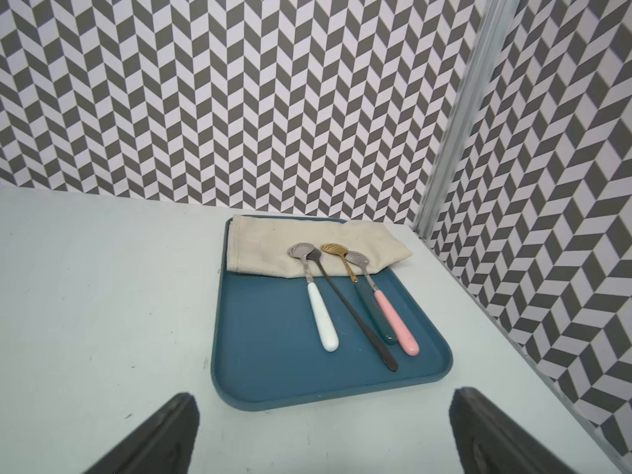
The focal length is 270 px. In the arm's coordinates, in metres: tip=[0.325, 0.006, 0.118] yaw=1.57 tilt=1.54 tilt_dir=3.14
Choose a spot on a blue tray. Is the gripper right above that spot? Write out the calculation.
Blue tray: at (278, 349)
Where the gripper would land: below the image
Offset right in the image ≈ -0.009 m
Offset up in the image ≈ 0.113 m
Image right, in the arm's axes = (cos(yaw), sin(yaw)) = (cos(1.57), sin(1.57)) = (0.001, 1.000)
Image up, in the arm's axes = (-sin(yaw), cos(yaw)) = (-1.000, 0.001)
Move = offset right × image right + offset up × image up = -0.009 × (0.001, 1.000) + 0.113 × (-1.000, 0.001) = (-0.113, -0.009) m
Target = tip + move = (0.325, 0.006) + (-0.113, -0.009) = (0.212, -0.003) m
Length of the move = √((-0.113)² + (-0.009)²) = 0.113 m
Lined up (within 0.02 m)? 0.113 ≥ 0.02, so no
